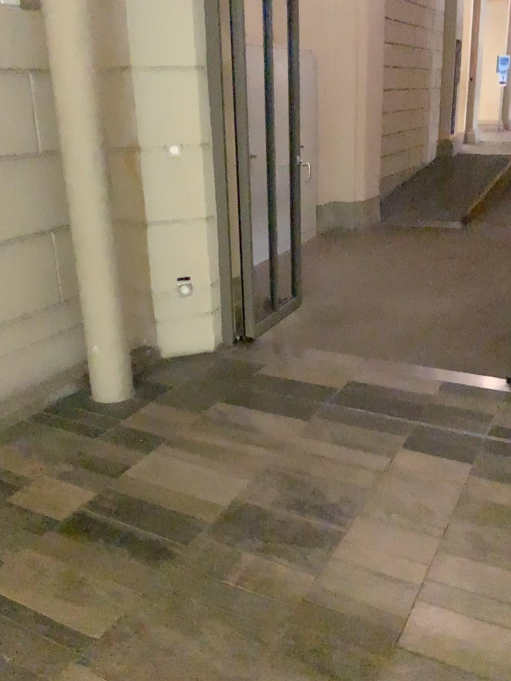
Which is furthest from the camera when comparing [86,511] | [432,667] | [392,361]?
[392,361]

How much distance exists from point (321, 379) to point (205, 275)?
3.13 feet

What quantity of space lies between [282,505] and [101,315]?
1.35m

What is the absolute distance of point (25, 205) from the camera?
10.8 ft

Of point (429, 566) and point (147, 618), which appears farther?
point (429, 566)

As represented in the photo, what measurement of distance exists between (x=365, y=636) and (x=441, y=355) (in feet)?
7.12

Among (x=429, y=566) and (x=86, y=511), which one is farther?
(x=86, y=511)

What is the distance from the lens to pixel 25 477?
270 centimetres

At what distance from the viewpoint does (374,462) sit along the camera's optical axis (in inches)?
107

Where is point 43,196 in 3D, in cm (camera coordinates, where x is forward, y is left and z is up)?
(338, 111, 75)

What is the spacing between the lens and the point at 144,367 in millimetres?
3802

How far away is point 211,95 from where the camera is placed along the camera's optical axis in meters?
3.55

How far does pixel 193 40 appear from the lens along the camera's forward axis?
3366mm

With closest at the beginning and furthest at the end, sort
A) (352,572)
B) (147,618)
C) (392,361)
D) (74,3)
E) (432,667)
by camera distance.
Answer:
(432,667) < (147,618) < (352,572) < (74,3) < (392,361)

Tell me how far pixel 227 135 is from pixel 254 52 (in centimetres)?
59

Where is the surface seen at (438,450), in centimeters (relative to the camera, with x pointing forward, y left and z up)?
(280, -78, -47)

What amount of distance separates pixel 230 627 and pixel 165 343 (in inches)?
85.6

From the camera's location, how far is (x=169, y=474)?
2.70m

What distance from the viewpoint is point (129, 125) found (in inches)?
137

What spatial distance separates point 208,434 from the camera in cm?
301

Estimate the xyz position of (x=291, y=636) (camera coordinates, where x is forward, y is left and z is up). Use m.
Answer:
(1.87, -0.10, -0.84)

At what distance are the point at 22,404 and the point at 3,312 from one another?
481 millimetres

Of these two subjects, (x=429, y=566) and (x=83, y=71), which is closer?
(x=429, y=566)
